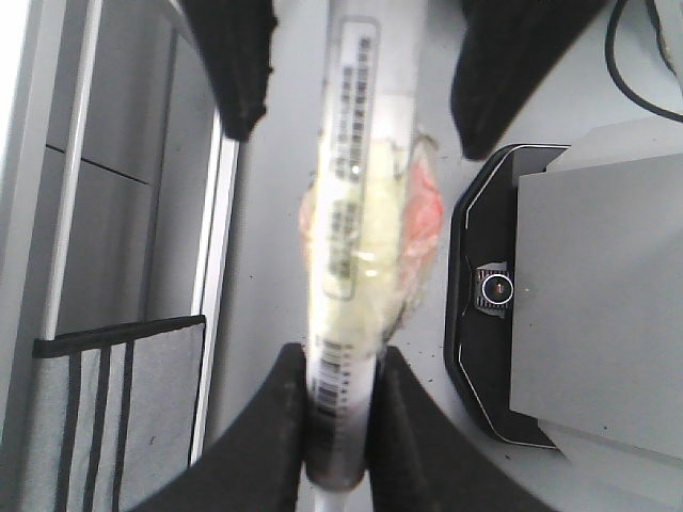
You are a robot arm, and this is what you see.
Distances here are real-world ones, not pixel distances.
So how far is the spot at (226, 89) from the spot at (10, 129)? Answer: 231 mm
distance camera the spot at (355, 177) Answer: 81 mm
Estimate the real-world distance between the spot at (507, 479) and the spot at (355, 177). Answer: 46 mm
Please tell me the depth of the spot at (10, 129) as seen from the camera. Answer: 262 mm
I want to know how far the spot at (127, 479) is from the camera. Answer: 468 mm
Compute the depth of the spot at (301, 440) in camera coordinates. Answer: 90 mm
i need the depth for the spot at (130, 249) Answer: 920 mm
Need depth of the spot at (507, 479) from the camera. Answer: 68 mm
